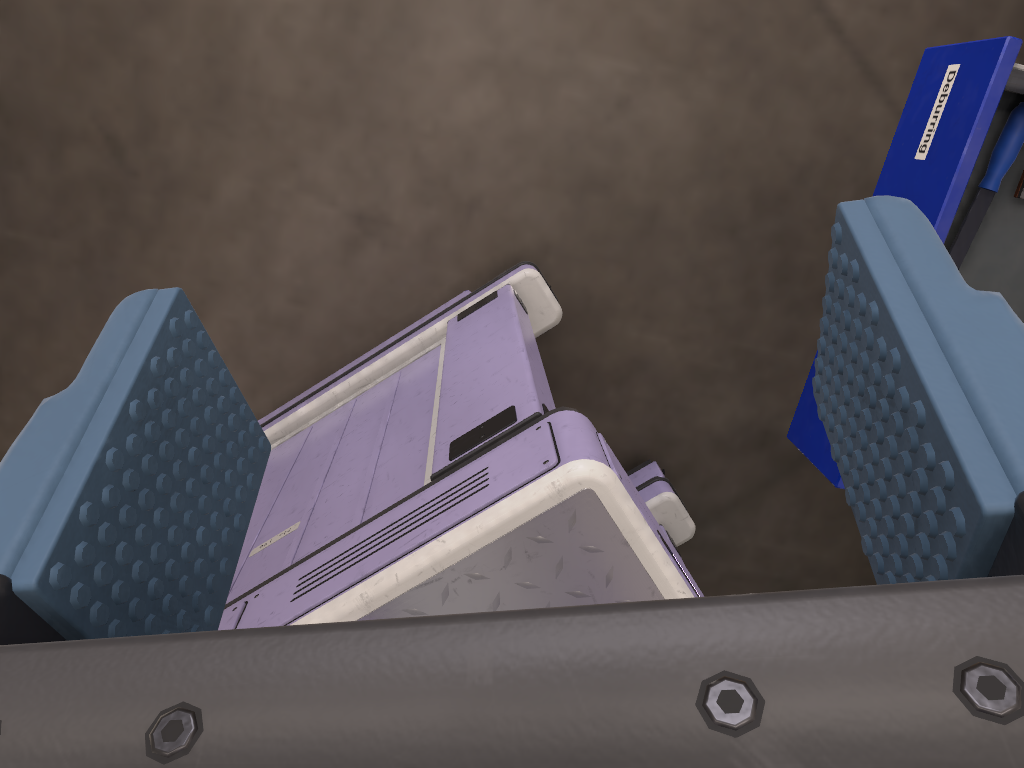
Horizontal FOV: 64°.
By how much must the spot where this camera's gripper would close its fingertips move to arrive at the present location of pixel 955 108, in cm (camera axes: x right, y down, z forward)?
(46.1, -28.0, 72.5)

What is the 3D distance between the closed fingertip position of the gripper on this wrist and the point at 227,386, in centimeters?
4.8

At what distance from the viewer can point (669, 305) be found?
154.0cm

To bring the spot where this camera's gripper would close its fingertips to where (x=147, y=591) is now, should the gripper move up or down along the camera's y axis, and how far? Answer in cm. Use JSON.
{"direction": "down", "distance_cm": 3.4}

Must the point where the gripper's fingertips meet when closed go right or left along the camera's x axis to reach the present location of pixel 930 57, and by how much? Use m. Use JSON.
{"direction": "right", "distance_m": 0.470}

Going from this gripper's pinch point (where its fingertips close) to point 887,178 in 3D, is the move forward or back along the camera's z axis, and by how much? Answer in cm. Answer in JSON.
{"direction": "forward", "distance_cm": 83.1}

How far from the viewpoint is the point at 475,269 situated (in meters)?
1.502

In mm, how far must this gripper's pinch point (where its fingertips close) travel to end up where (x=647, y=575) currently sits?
527

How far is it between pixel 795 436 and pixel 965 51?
18.59 inches

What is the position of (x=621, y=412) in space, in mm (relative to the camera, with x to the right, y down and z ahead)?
(213, 56, 1603)

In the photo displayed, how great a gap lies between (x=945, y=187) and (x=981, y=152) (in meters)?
0.176

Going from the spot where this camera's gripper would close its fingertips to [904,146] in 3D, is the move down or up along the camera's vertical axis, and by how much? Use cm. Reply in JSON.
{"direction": "up", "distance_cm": 26.4}

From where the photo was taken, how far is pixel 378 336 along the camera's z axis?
1532mm

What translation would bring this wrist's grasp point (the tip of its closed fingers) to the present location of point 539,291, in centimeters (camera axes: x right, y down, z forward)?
(4.4, -14.1, 118.6)

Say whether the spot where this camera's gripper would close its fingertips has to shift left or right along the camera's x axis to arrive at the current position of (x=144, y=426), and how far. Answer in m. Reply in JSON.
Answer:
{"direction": "left", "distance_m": 0.050}

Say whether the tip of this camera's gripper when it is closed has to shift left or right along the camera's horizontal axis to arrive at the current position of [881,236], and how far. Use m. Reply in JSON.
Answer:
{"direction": "right", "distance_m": 0.047}

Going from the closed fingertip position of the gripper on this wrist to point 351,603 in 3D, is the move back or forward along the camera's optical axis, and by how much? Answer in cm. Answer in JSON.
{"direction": "forward", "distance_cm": 49.3}

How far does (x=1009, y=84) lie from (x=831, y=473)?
472mm

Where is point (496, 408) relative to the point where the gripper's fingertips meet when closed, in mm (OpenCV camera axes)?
(-16, 31, 685)

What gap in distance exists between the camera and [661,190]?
1.473m
